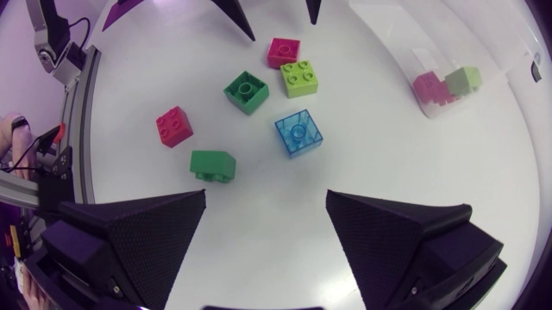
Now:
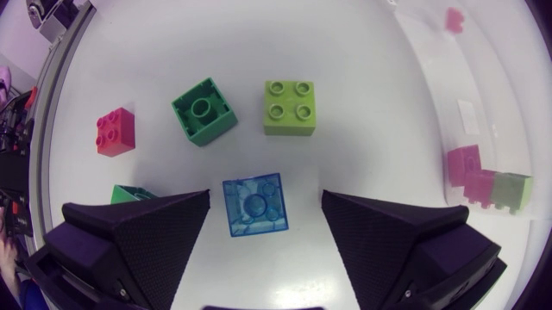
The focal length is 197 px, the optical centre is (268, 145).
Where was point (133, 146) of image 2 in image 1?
[191, 133]
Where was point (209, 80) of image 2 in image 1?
[245, 72]
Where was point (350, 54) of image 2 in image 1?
[326, 41]
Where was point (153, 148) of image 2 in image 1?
[210, 128]
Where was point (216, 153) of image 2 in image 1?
[260, 117]
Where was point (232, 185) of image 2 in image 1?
[280, 124]
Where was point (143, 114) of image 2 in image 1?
[194, 109]
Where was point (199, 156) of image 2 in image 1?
[248, 122]
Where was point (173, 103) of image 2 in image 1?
[225, 90]
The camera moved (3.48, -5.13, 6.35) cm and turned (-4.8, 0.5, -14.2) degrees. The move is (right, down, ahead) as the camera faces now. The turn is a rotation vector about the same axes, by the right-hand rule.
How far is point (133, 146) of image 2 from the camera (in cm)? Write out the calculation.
In image 1: (191, 133)
Lens distortion: too large to triangulate
Estimated depth ≈ 13.3 cm
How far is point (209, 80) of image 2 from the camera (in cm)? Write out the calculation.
In image 1: (245, 72)
Lens distortion: small
With the camera's turn undone = (245, 72) rotated by (4.8, -0.5, 14.2) degrees = (264, 49)
Parallax in x = 264 - 209 = 55 px
Pixels from centre = 264 - 268 = -4 px
Depth = (focal length · move right - pixels from centre · move ahead) / parallax = (197 · 3.48 - (-4) · 6.35) / 55 = (685.56 - (-25.4)) / 55 = 710.96 / 55 = 12.9 cm
